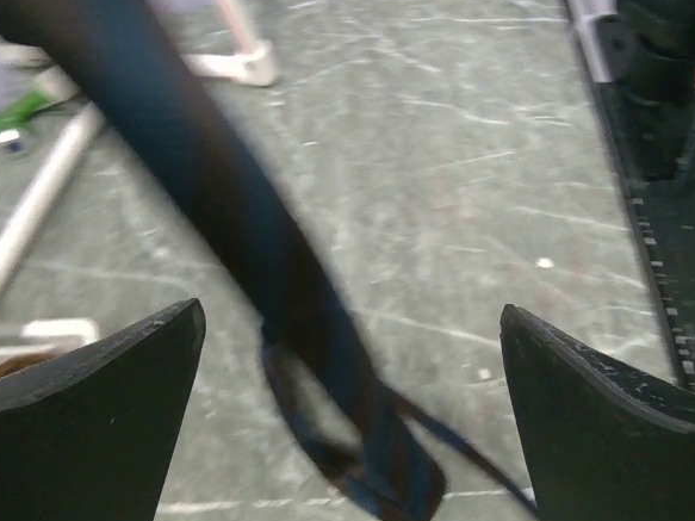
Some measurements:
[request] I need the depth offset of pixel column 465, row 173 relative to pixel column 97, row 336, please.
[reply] 7.7 centimeters.
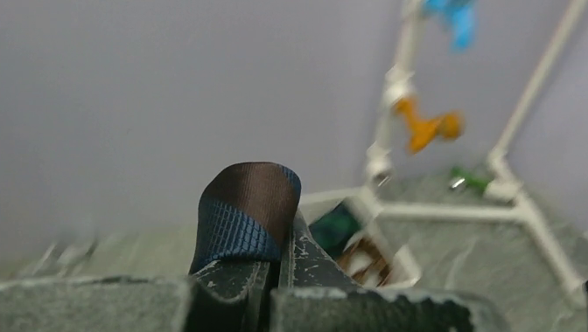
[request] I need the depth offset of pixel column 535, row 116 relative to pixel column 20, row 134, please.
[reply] 36.1 centimeters.
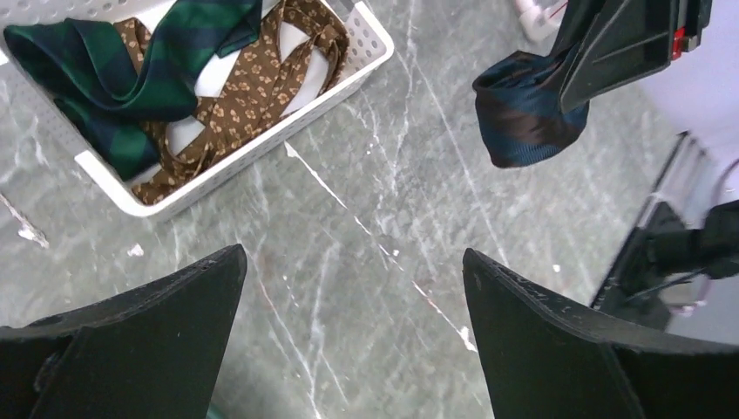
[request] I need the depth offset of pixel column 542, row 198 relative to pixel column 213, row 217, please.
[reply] 16.5 centimeters.
